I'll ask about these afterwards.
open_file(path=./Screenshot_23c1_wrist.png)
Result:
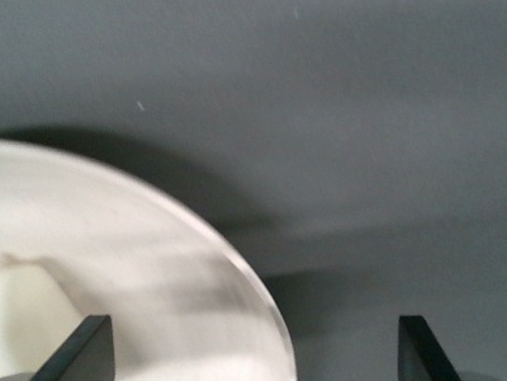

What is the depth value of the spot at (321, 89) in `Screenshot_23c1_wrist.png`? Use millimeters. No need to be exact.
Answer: approximately 163 millimeters
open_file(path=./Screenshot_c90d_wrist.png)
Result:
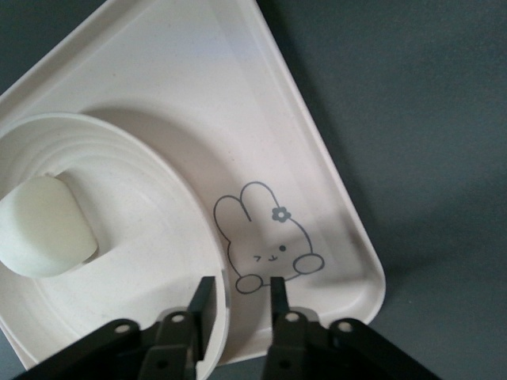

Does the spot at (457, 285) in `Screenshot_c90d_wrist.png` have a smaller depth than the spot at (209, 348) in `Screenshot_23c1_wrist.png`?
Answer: yep
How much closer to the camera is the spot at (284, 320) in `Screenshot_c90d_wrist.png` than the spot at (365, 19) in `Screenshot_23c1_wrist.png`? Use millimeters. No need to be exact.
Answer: 37 millimeters
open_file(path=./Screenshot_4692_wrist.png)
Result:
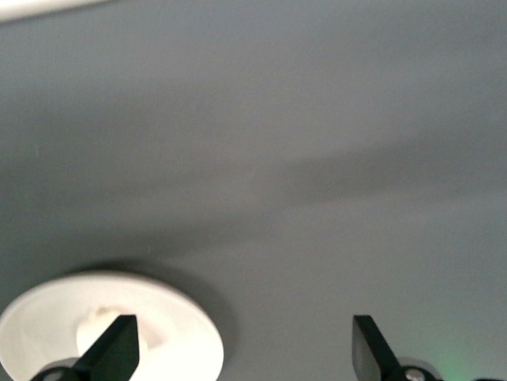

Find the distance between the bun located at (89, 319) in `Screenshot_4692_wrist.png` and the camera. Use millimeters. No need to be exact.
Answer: approximately 338 millimeters
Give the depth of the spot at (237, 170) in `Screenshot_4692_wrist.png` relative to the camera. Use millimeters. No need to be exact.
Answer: approximately 280 millimeters
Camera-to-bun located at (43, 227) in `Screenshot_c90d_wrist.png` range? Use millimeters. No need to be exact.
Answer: approximately 185 millimeters
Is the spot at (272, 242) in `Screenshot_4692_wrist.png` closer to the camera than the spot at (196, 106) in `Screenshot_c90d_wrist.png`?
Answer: nope
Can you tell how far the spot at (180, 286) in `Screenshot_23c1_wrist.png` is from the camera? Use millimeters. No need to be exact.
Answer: approximately 190 millimeters
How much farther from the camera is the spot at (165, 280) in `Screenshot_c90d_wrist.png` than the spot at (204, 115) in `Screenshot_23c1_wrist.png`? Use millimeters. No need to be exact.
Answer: 41 millimeters
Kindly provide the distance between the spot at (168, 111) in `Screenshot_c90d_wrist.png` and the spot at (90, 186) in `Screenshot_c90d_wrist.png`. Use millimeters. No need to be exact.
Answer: approximately 80 millimeters
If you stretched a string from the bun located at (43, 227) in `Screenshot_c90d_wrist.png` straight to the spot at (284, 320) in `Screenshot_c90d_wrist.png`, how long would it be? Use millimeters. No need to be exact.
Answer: approximately 158 millimeters
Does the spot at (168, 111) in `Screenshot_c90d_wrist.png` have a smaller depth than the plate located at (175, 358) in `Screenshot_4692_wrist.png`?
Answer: yep
